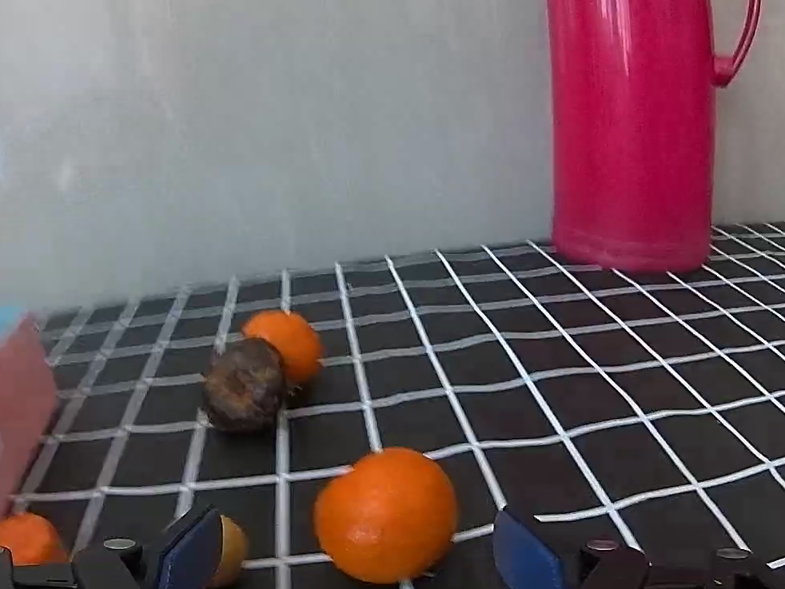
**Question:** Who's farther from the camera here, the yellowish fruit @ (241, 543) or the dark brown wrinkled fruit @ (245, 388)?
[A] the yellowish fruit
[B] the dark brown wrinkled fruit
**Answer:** B

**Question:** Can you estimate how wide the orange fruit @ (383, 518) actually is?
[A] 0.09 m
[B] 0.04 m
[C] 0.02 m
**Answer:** B

